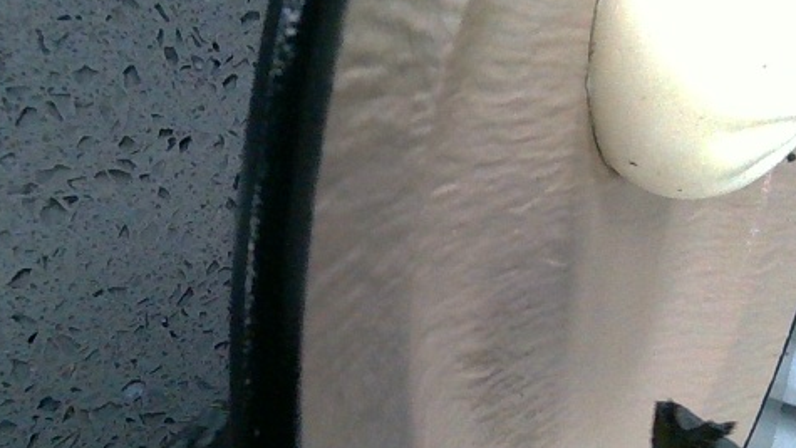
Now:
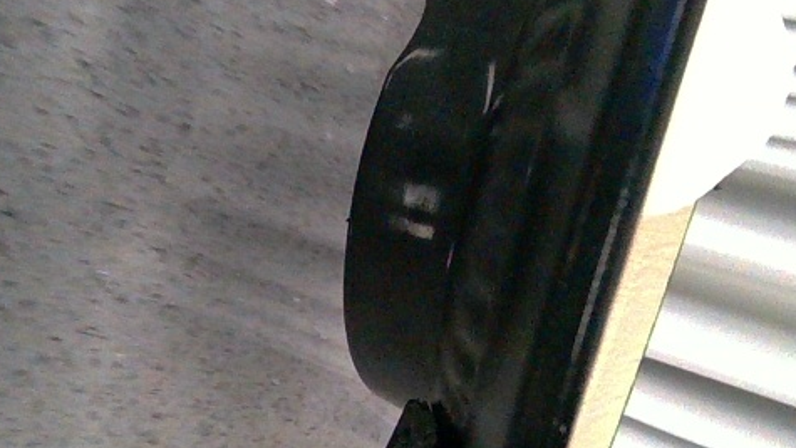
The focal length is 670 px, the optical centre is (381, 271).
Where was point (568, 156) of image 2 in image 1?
on the gripper
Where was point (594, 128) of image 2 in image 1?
on the gripper
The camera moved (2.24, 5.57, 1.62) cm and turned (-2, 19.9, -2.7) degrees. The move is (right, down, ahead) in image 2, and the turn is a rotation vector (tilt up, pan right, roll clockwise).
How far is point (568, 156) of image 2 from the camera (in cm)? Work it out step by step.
In image 1: it moves with the camera, so can't triangulate
Depth by eye ≈ 6.1 cm
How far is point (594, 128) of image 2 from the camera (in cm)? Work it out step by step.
In image 1: it moves with the camera, so can't triangulate
Depth by eye ≈ 5.8 cm
